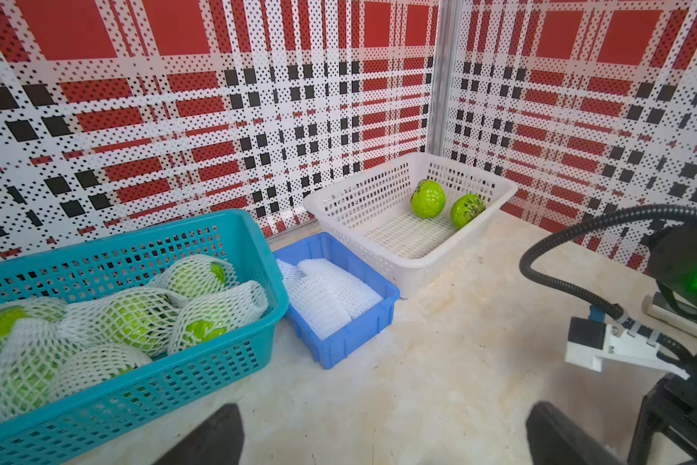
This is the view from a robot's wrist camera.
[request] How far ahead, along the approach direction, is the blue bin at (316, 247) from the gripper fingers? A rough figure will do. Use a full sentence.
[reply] Projected onto the approach axis, the distance from the fingertips to the blue bin at (316, 247) comes to 16in.
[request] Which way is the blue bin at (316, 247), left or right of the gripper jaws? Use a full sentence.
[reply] Aligning the TCP with the blue bin at (316, 247) requires a shift to the left.
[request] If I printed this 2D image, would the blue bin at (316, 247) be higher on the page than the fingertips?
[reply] Yes.
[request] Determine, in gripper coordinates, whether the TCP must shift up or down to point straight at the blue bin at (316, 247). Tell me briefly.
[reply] It's down.
